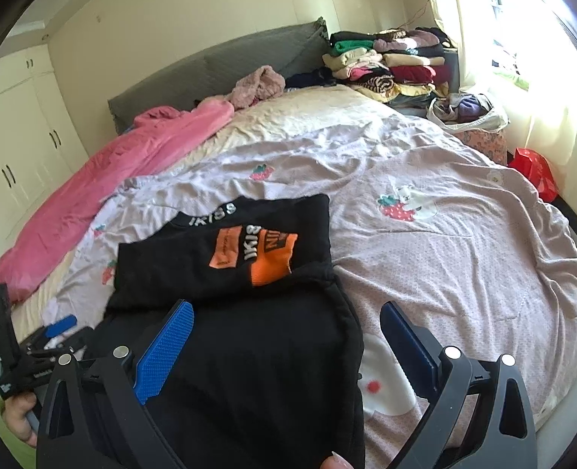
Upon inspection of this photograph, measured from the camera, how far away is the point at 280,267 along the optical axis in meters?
0.264

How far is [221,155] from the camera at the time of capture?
629 mm

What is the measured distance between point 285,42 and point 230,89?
629 mm

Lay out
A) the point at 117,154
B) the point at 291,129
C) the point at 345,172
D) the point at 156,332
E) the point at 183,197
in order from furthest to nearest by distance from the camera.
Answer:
the point at 117,154
the point at 291,129
the point at 183,197
the point at 345,172
the point at 156,332

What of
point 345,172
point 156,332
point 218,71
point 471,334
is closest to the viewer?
point 156,332

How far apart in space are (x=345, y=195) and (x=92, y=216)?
35.57 inches

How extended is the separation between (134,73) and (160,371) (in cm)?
262.2

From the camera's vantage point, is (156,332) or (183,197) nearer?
(156,332)

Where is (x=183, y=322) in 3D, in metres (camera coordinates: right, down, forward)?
(-0.050, 0.042, 0.098)

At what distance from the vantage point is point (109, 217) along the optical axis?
24.60 inches

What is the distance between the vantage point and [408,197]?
0.331 metres

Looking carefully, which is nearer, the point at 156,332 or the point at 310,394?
the point at 156,332

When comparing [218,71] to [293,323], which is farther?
[218,71]

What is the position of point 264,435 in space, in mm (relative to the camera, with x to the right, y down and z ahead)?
(-20, 173, 143)

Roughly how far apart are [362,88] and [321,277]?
1.527m

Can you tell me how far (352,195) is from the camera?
361 mm

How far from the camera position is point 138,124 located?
3.534ft

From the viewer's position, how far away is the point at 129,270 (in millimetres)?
330

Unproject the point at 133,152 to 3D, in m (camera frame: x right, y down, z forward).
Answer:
(-0.651, -0.351, 0.776)

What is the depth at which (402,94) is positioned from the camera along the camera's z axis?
4.027 ft

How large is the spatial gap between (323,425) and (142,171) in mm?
985

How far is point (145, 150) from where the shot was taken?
0.796 meters

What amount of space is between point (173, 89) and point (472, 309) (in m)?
2.315
